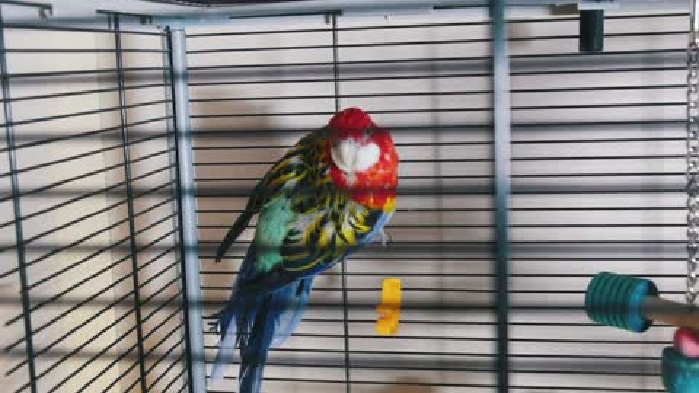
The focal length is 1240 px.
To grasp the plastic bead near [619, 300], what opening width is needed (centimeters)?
2.7
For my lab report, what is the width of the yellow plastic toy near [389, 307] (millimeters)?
14
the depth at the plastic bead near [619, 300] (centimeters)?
64.8
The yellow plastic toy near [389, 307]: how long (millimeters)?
33
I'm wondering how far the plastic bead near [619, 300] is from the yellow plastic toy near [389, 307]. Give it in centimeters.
13.7
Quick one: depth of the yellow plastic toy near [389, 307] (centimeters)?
71.8
